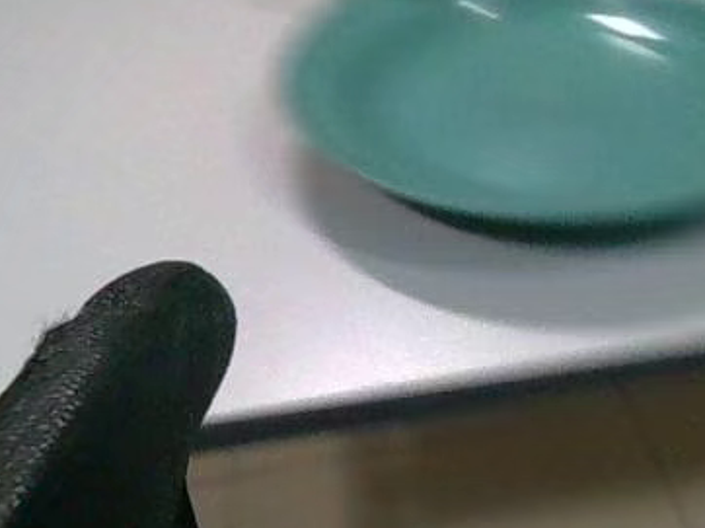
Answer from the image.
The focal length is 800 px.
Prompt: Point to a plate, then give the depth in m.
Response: (581, 75), 0.361 m

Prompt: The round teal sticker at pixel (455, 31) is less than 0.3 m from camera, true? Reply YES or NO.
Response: I'd need a view that shows the round teal sticker, and this one doesn't.

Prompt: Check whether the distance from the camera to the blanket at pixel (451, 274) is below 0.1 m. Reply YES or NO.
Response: I don't see the blanket anywhere in the frame.

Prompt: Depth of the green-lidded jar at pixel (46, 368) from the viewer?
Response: I don't see the green-lidded jar anywhere in the frame.

